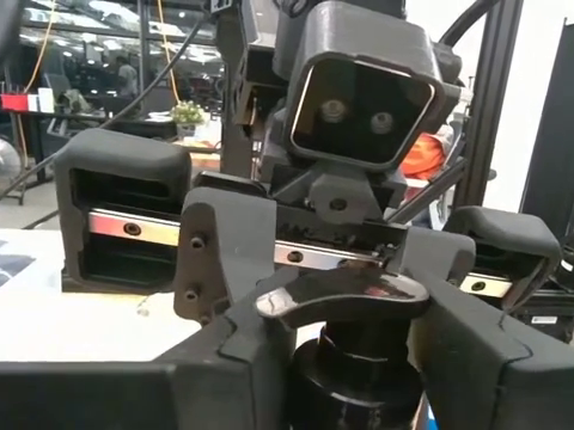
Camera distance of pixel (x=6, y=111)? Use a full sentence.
Measured from the camera, pixel (x=6, y=111) is 3577 millimetres away.
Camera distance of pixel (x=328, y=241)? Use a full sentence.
Measured from the camera, pixel (x=328, y=241) is 161 millimetres away.
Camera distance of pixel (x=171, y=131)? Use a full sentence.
Measured from the camera, pixel (x=171, y=131) is 3862 millimetres away.
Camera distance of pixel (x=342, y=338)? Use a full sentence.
Measured from the camera, pixel (x=342, y=338) is 87 millimetres away.
